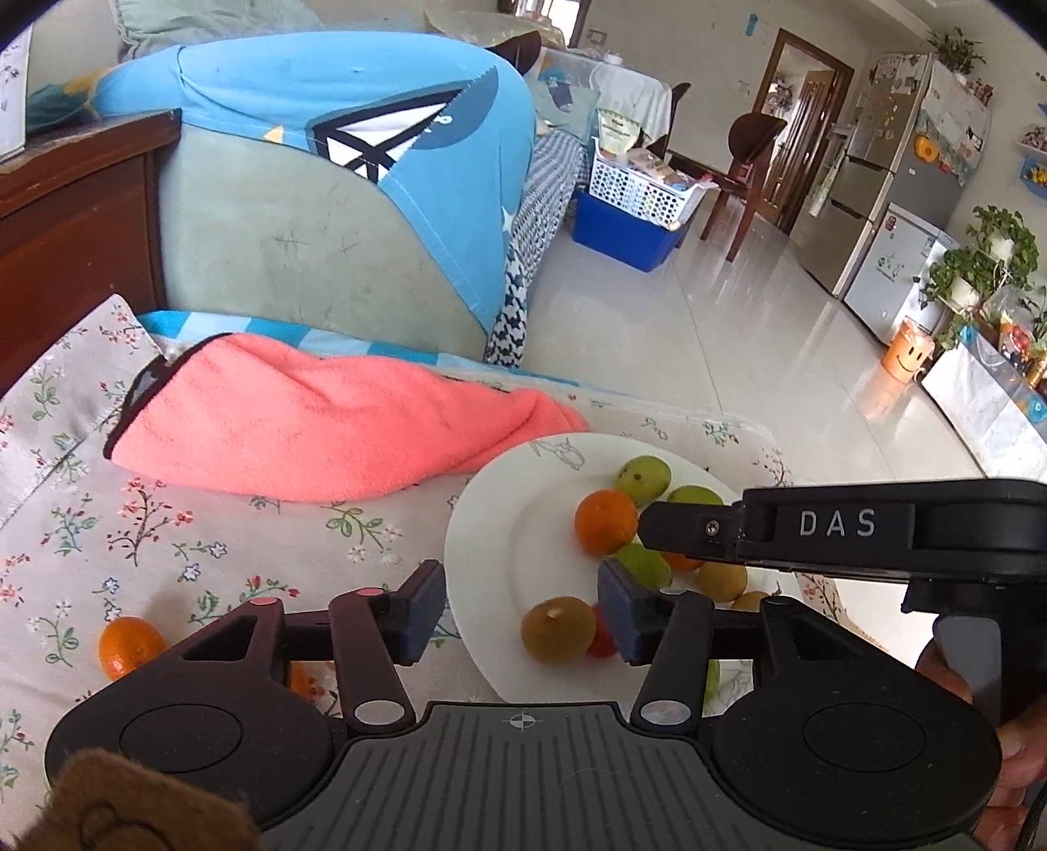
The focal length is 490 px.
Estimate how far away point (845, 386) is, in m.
1.445
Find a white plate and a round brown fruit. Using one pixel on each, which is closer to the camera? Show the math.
White plate: pixel (511, 524), depth ≈ 24.7 cm
Round brown fruit: pixel (558, 629), depth ≈ 18.6 cm
Depths: 18.6 < 24.7
Closer: round brown fruit
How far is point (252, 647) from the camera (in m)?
0.071
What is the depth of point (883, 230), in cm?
200.8
